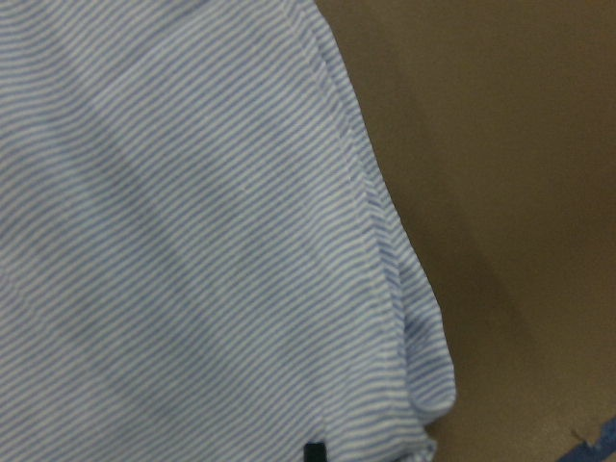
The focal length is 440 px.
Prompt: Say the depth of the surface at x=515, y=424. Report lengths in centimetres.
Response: Approx. 15.8 centimetres

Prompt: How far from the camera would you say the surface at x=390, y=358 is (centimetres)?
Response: Approx. 13.3 centimetres

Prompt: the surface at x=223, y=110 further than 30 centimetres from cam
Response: No

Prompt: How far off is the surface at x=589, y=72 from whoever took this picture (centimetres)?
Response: Approx. 16.4 centimetres

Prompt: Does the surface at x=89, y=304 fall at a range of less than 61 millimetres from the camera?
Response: No

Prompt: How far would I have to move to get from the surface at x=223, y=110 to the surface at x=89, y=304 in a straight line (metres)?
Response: Approx. 0.077 metres

